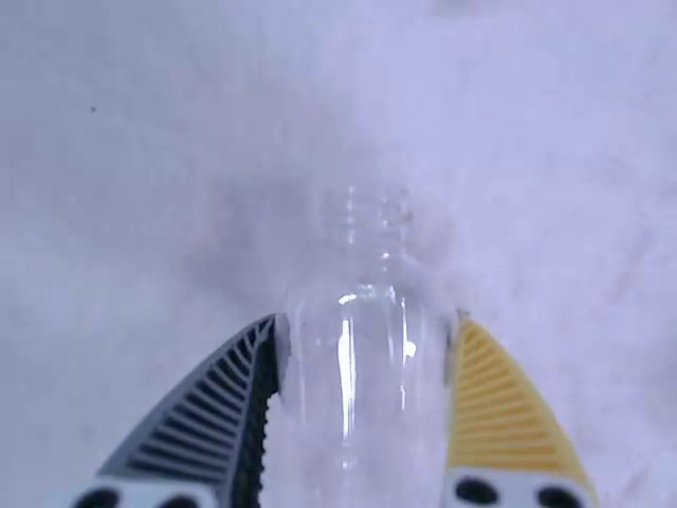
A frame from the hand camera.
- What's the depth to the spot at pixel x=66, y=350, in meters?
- Approx. 0.13 m
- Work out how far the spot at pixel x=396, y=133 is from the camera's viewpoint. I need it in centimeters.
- Approx. 13 cm
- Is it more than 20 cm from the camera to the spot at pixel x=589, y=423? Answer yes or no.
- No
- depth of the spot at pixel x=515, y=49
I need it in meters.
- Approx. 0.13 m
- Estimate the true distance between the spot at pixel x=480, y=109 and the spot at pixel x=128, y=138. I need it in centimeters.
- Approx. 10 cm
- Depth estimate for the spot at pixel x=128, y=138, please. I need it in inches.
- Approx. 5 in
